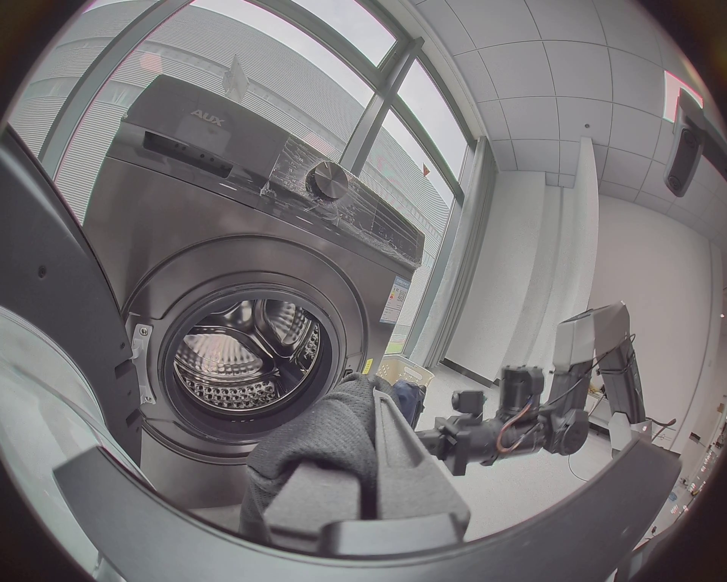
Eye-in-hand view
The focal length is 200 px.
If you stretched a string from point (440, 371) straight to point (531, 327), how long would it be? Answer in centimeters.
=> Approximately 117.9 centimeters.
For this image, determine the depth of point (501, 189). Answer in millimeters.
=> Approximately 2181 millimeters.
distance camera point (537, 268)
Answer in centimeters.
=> Approximately 183.2 centimeters.
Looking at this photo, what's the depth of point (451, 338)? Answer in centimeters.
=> Approximately 229.8 centimeters.
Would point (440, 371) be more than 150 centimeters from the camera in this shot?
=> Yes.
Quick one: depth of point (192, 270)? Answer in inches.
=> Approximately 7.7 inches.
